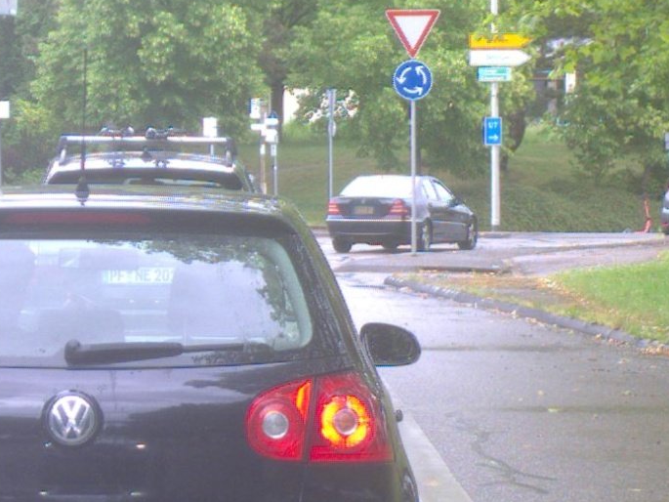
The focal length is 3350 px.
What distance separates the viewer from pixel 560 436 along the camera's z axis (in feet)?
64.7

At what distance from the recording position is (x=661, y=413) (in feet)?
70.8

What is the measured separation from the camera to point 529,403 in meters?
22.3

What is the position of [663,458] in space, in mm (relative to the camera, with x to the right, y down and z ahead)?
(1793, 1127, 18441)

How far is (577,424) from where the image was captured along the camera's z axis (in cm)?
2061

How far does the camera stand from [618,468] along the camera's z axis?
18.0 m

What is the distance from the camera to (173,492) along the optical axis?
7.78 metres

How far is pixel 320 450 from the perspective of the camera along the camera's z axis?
7.86 meters

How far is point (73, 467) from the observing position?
305 inches

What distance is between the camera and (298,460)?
7835 millimetres
